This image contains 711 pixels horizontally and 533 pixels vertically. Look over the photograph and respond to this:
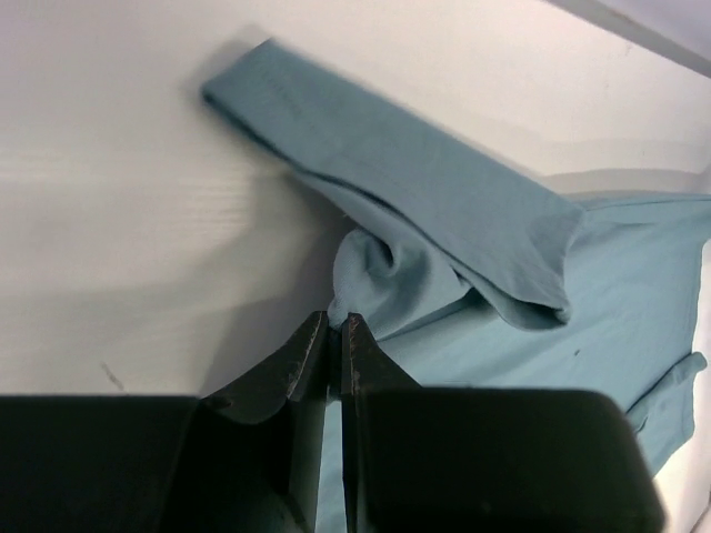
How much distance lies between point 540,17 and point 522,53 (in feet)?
0.104

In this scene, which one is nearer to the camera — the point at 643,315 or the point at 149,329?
the point at 149,329

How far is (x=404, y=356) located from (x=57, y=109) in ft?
0.614

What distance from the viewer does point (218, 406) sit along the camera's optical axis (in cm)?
7.0

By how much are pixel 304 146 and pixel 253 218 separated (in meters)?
0.037

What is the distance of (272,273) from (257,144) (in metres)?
0.053

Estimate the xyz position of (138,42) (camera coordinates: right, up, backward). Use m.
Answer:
(-0.070, 0.076, -0.142)

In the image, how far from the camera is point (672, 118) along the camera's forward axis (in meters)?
0.444

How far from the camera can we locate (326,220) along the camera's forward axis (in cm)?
19.9

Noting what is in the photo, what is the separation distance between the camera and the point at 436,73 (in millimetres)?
228

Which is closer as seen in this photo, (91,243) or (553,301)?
(91,243)

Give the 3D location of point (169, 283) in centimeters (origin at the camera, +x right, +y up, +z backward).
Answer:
(-6.7, -0.4, -16.0)

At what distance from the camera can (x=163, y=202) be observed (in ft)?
0.507

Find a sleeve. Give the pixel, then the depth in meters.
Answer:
(411, 189), 0.214 meters

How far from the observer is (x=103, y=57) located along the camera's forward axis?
0.448ft

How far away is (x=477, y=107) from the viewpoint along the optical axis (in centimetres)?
25.3

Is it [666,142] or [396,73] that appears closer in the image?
[396,73]

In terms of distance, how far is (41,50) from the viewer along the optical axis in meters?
0.127
